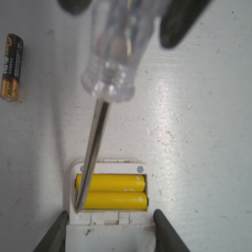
**Question:** Is the remote control at 110,235 left or right of the gripper, and by how much in cm?
**Answer:** right: 0.2

